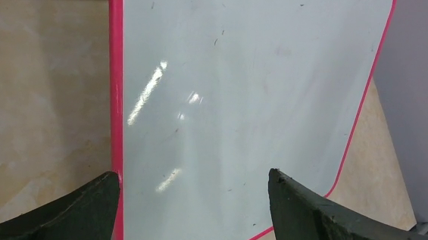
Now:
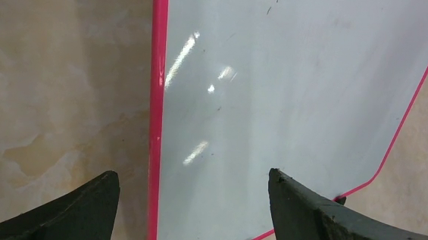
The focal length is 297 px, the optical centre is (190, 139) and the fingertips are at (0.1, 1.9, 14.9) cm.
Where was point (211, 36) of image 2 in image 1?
[166, 64]
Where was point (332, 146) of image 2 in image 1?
[289, 161]
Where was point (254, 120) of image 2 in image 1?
[213, 139]
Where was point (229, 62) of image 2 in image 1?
[185, 88]
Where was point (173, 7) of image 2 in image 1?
[129, 40]
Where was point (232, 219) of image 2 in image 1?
[199, 237]
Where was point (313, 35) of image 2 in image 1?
[258, 62]
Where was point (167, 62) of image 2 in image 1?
[127, 89]
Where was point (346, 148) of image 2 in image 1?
[302, 162]
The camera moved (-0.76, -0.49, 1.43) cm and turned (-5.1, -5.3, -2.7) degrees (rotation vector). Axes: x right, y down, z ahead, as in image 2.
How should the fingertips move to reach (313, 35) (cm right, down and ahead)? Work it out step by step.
Same point in image 1: (258, 62)
Lens distortion: small
Without the rotation = (258, 62) rotated by (5.1, 5.3, 2.7) degrees = (294, 35)
Disparity in x = 294 - 313 = -19 px
Pixels from centre = 294 - 190 = 104 px
Depth = (focal length × move right - pixels from centre × move ahead) / disparity = (297 × (-0.76) - 104 × 1.43) / (-19) = (-225.72 - 148.72) / (-19) = -374.44 / (-19) = 19.7 cm
Right of the camera = (x - centre x) × depth / focal length = (313 - 190) × 19.7 / 297 = 8.2 cm
Down from the camera = (y - centre y) × depth / focal length = (35 - 139) × 19.7 / 297 = -6.9 cm
From the fingertips = (right, down, depth) - fingertips = (8.2, -6.9, 19.7) - (0.1, 1.9, 14.9) = (8.1, -8.8, 4.8) cm
Between the fingers? no
